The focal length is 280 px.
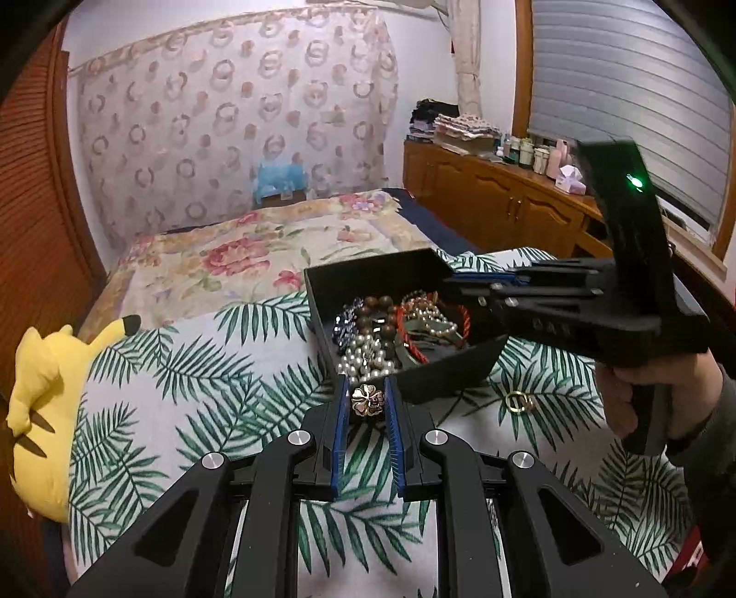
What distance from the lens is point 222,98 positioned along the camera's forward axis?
1241 mm

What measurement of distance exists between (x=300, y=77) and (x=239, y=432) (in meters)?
2.06

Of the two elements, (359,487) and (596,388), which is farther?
(596,388)

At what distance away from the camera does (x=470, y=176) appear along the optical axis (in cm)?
146.4

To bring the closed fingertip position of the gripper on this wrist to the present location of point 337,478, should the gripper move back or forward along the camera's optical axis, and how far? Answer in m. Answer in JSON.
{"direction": "back", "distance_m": 0.061}

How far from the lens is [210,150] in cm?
142.4

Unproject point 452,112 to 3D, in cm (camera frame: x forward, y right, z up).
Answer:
(161.0, 61.7, 145.7)

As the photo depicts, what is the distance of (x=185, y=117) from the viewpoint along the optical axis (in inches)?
47.09

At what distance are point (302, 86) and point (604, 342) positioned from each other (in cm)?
209.0

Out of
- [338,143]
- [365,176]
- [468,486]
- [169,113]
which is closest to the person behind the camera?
[468,486]

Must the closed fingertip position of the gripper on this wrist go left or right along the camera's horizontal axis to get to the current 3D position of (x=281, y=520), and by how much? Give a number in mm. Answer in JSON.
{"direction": "left", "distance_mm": 19}

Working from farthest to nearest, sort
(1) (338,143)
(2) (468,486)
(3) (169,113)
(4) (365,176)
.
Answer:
(4) (365,176) → (1) (338,143) → (3) (169,113) → (2) (468,486)

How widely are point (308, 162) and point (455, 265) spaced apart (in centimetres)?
182.0

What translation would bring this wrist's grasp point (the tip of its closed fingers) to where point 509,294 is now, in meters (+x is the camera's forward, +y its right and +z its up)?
(0.017, 0.081, 0.045)

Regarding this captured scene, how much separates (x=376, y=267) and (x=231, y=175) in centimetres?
186.1

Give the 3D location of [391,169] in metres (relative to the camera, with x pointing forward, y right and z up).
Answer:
(2.046, 0.187, 1.144)

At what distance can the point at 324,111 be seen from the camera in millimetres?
1576

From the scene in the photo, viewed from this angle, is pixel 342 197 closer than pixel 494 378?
No

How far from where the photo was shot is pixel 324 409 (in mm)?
96

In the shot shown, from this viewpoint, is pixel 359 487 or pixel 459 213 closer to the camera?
pixel 359 487

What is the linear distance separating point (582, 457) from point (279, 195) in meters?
1.85

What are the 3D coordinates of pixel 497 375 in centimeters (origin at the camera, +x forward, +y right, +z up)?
(22.9, 11.5, -5.5)

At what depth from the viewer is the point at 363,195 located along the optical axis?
137.3 centimetres

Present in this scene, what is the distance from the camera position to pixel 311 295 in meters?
0.22

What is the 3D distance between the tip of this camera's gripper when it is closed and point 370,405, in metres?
0.009

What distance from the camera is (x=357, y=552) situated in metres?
0.13

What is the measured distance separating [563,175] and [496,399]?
1350 millimetres
